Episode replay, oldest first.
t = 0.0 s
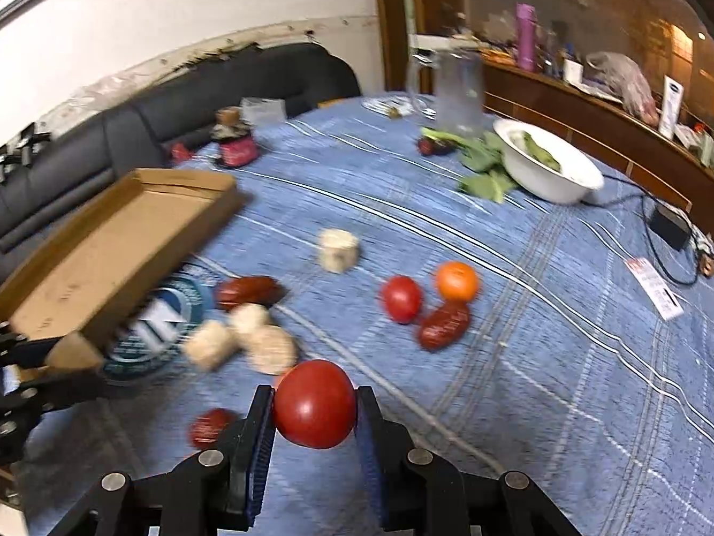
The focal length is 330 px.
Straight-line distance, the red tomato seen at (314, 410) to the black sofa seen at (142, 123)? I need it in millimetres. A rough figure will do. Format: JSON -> {"value_mm": 1283}
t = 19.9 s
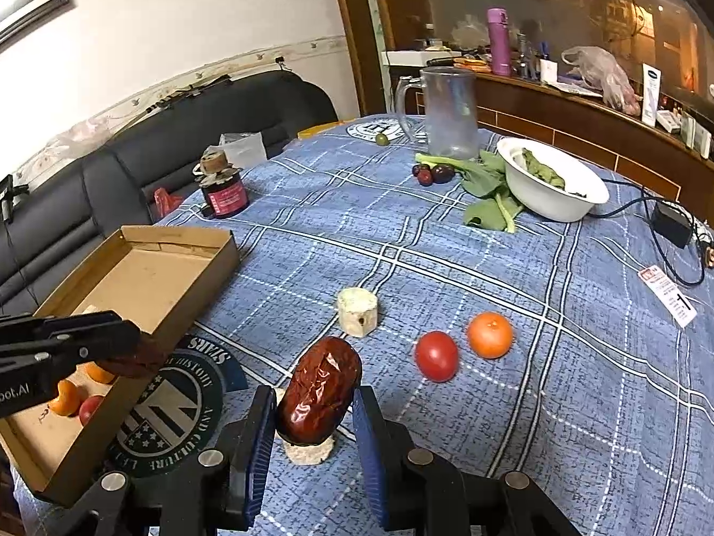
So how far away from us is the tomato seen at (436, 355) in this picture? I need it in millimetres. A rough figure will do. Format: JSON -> {"value_mm": 197}
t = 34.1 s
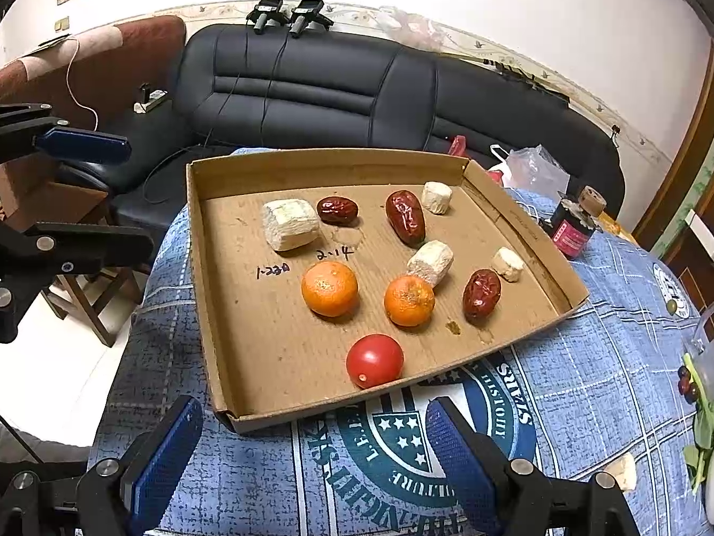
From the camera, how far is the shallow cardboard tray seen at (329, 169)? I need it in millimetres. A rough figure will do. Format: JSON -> {"value_mm": 281}
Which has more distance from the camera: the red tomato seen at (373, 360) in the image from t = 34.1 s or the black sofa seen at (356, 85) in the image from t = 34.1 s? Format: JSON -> {"value": "black sofa"}
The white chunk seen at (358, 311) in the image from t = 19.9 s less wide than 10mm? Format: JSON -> {"value": false}
